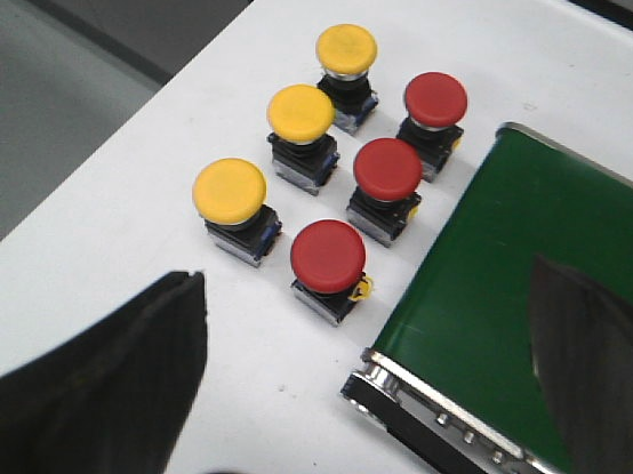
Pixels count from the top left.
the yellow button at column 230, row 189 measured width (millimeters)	37
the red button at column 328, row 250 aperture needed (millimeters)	37
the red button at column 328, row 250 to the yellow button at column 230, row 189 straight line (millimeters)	62
